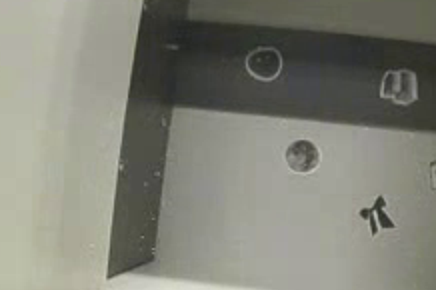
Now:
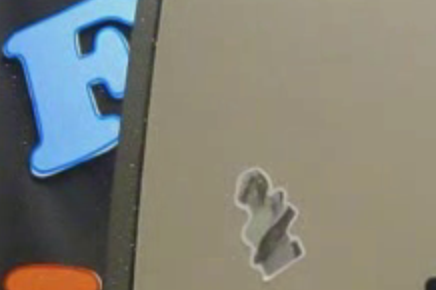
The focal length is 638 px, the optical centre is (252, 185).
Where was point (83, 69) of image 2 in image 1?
out of view
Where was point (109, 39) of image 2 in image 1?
out of view
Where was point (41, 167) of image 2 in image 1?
out of view
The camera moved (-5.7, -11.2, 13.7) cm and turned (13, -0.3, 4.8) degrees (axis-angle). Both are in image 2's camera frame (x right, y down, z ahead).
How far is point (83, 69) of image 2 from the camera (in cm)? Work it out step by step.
Match in image 1: out of view, so can't triangulate
Depth ≈ 101.6 cm
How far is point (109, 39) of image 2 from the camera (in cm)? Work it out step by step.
Match in image 1: out of view, so can't triangulate
Depth ≈ 102.7 cm
